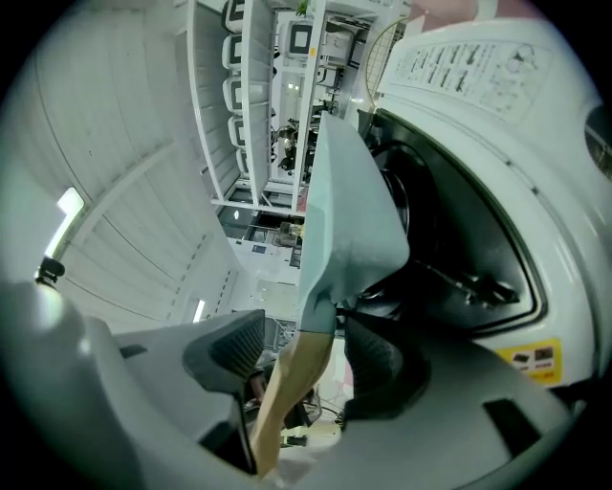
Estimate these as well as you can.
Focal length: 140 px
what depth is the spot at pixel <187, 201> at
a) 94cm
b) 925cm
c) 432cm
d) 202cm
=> d
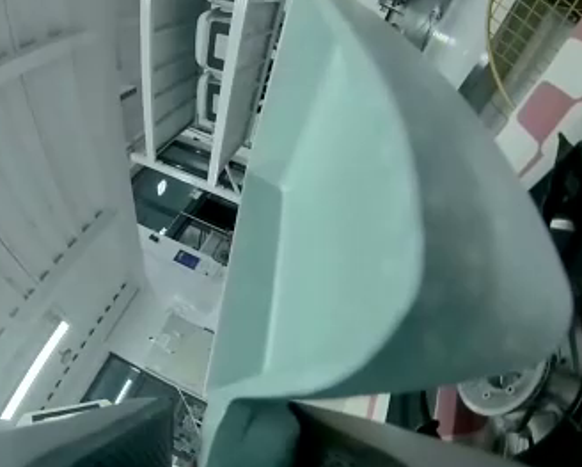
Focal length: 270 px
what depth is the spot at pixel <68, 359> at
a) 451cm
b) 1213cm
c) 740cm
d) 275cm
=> d
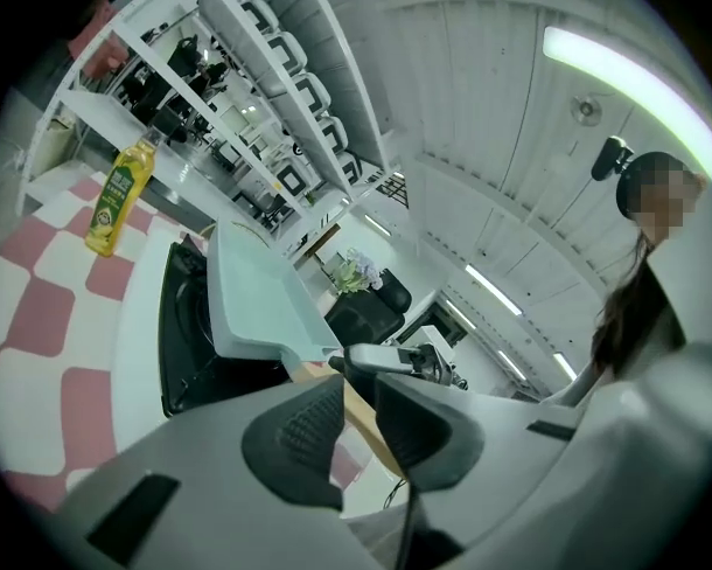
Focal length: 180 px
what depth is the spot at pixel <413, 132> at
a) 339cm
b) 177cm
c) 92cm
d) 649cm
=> b
